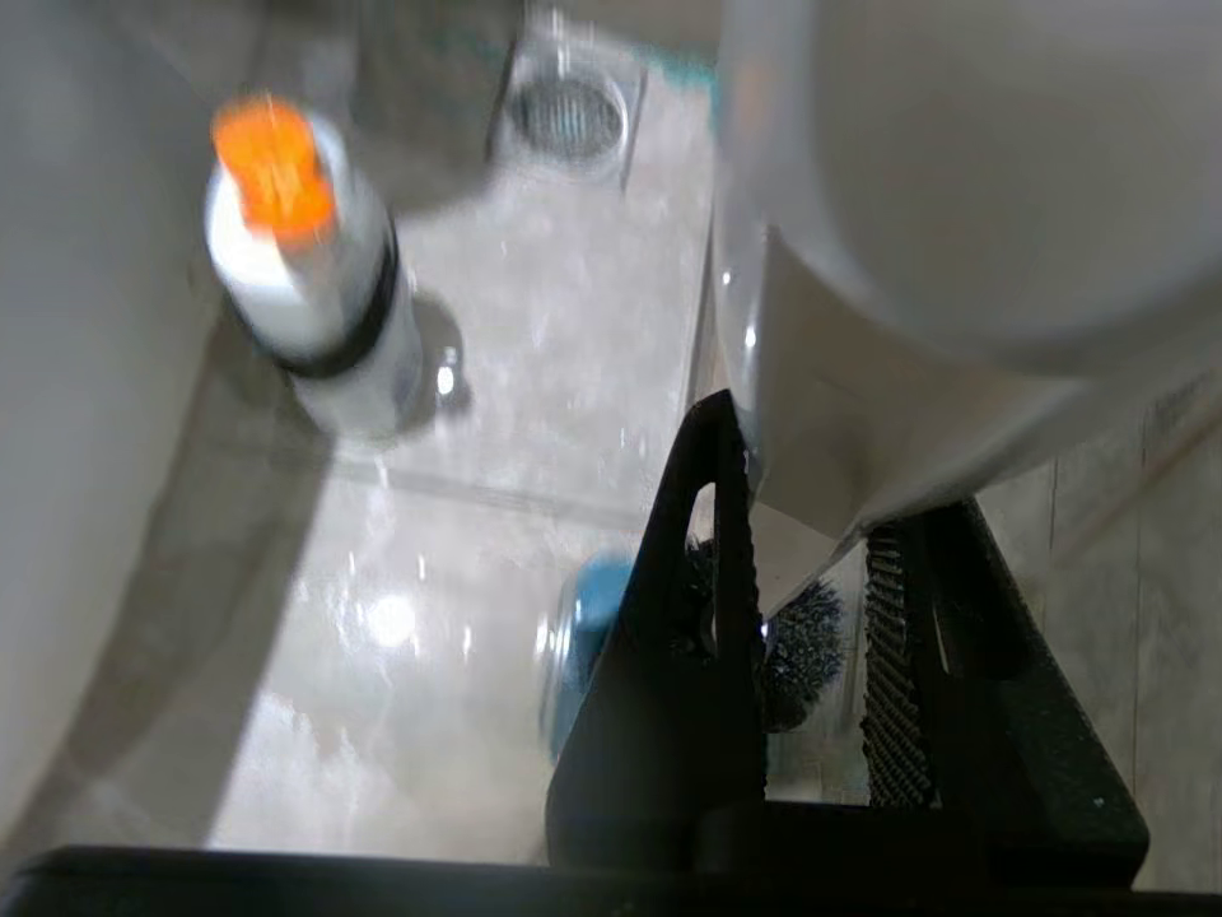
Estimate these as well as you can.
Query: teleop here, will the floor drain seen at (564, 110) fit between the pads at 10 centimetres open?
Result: Yes
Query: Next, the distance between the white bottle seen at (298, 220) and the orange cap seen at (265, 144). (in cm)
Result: About 3.1 centimetres
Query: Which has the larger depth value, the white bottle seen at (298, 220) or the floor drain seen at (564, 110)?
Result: The floor drain
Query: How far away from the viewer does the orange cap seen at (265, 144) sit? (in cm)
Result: About 27.8 centimetres
